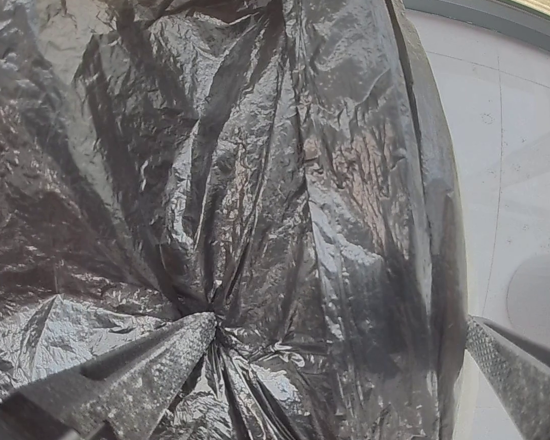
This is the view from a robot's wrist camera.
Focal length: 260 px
In camera coordinates, point (494, 46) has a depth of 38.5 centimetres.
Point (493, 202) and point (480, 138) sit about 13.1 centimetres from each other.
Point (524, 12) and point (512, 296) sit about 66.9 centimetres from each other.
